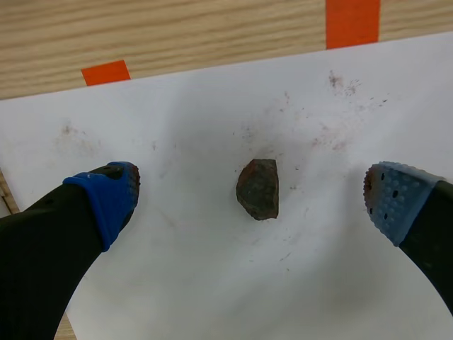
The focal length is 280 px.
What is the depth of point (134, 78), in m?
0.119
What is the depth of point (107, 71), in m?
0.119
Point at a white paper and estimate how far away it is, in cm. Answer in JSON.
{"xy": [195, 270], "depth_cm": 15.6}
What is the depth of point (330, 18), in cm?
10.6
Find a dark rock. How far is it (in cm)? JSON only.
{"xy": [257, 188], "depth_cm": 11.5}
